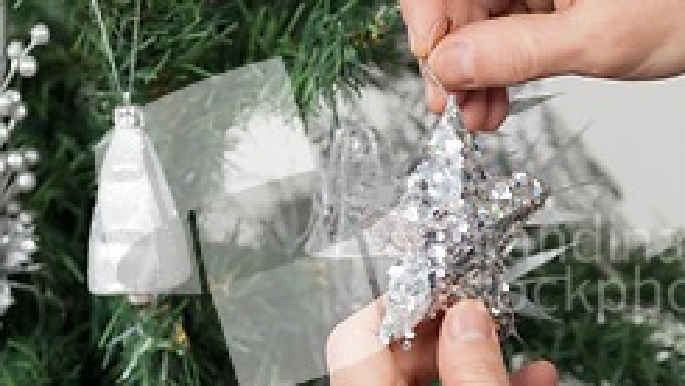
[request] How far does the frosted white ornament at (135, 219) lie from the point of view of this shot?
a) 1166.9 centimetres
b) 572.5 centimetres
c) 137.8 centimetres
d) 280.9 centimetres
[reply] c)
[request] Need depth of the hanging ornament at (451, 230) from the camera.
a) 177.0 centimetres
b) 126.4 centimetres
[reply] b)
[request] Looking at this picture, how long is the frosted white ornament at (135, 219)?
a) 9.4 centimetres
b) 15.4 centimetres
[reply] a)
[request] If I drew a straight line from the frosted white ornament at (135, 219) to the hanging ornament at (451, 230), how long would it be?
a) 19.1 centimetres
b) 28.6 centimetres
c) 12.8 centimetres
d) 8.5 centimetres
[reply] a)
